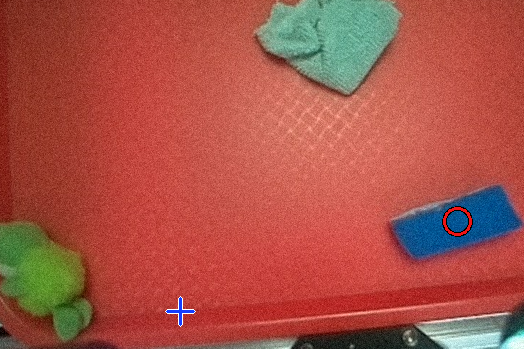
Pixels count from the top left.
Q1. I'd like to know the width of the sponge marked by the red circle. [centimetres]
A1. Approximately 2.8 cm

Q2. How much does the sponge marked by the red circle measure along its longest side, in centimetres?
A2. Approximately 6.8 cm

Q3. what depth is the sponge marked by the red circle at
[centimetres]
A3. Approximately 26.2 cm

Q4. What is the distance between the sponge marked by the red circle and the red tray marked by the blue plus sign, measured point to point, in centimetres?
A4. Approximately 16.7 cm

